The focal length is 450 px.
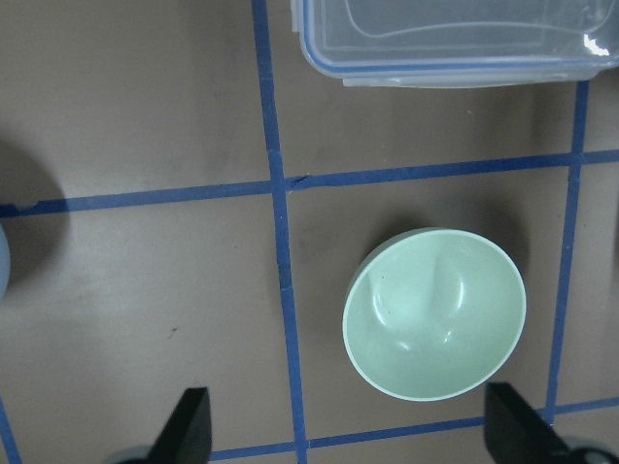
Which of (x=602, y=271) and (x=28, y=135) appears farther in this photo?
(x=602, y=271)

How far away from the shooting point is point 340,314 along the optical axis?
377mm

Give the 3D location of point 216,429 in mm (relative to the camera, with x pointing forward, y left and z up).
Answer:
(397, 82, -174)

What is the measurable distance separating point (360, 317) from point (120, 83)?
0.241 meters

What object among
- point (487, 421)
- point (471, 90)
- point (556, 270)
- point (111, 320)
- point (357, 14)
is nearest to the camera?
point (487, 421)

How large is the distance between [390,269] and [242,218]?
0.123 metres

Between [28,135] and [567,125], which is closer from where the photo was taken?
[28,135]

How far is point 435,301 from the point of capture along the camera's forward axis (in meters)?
0.371

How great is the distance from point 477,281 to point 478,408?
0.471 ft

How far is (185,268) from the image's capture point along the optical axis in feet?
1.151

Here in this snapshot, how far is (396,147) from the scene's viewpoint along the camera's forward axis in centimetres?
33.9

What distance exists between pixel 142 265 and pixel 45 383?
0.134 meters

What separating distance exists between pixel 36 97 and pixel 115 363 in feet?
0.690

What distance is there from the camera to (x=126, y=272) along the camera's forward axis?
0.347 meters

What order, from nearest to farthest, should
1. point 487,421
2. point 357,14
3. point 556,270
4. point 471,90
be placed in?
point 487,421
point 357,14
point 471,90
point 556,270

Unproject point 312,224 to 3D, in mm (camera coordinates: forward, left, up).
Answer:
(350, -2, 6)

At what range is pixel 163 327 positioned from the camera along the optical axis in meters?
0.364

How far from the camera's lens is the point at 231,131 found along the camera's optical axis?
0.324 metres

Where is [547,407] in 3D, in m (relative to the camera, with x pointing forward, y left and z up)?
(0.425, -0.225, -0.166)

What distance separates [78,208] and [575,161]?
0.382 metres

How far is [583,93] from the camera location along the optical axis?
1.116 feet

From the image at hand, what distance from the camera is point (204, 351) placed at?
14.70 inches

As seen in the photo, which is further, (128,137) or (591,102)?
(591,102)
